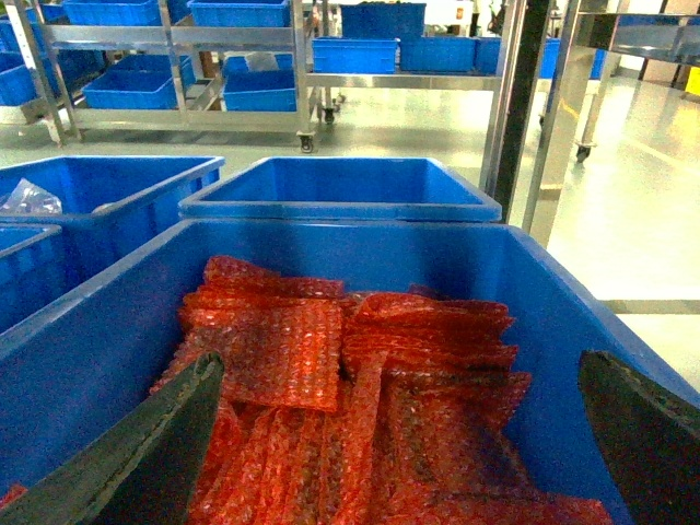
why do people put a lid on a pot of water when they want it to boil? the lid traps heat, so the water boils faster.
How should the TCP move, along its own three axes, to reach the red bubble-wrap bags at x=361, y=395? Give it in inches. left: 0.4 inches; down: 6.4 inches; forward: 5.9 inches
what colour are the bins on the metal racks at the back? the bins on the racks are blue.
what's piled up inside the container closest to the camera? red bubble-wrap bags
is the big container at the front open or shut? open at the top
